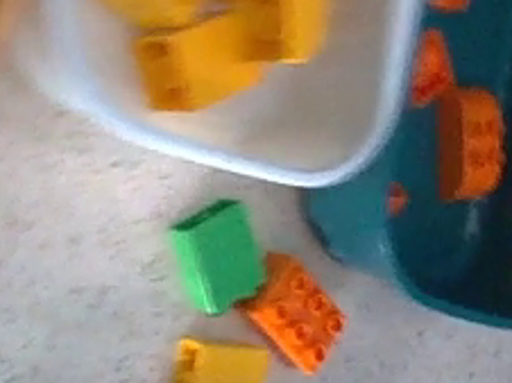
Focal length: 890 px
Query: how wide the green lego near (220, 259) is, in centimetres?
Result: About 3.4cm
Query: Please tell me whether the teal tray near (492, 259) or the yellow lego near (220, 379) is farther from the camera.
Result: The teal tray
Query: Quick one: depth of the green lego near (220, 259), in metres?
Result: About 0.373m
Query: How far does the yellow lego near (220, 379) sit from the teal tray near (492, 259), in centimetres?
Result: About 18.5cm
